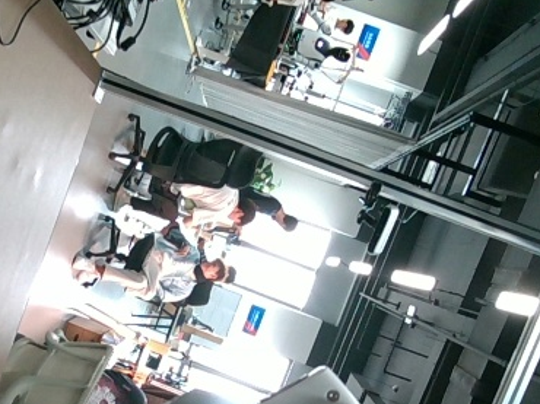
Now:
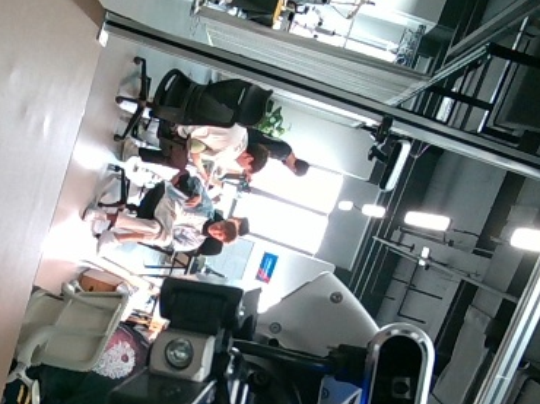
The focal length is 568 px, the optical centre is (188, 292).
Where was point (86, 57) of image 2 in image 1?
[81, 113]
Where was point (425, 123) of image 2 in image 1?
[412, 189]
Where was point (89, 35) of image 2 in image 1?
[85, 92]
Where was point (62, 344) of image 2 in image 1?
[42, 395]
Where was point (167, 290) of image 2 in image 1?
moved
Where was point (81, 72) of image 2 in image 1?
[75, 127]
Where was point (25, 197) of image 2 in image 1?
[12, 248]
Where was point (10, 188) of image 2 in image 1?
out of view
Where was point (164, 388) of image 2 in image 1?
moved
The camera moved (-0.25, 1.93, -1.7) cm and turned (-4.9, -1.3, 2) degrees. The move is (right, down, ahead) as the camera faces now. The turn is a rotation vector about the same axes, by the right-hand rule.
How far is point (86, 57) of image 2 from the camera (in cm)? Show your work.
In image 1: (81, 113)
Lens distortion: small
Without the rotation = (81, 113) rotated by (4.9, 1.3, -2) degrees = (84, 63)
Parallax in y = 63 - 57 = 6 px, too small to triangulate
Estimated depth ≈ 126.6 cm
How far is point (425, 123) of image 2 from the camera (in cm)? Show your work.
In image 1: (412, 189)
Lens distortion: small
Without the rotation = (412, 189) rotated by (4.9, 1.3, -2) degrees = (427, 128)
Parallax in y = 128 - 123 = 5 px, too small to triangulate
Estimated depth ≈ 129.3 cm
